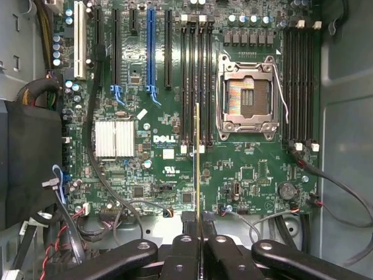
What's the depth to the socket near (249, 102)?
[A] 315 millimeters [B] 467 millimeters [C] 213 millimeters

A

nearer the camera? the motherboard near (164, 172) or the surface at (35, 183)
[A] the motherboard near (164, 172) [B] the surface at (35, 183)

B

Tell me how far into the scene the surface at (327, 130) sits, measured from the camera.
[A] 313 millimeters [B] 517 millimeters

A

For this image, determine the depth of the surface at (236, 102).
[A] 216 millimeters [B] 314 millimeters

B

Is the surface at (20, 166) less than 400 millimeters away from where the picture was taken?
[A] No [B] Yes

B

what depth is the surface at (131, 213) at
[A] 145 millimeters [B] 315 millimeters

B

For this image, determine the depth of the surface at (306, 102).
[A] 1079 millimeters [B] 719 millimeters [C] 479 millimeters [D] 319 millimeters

D

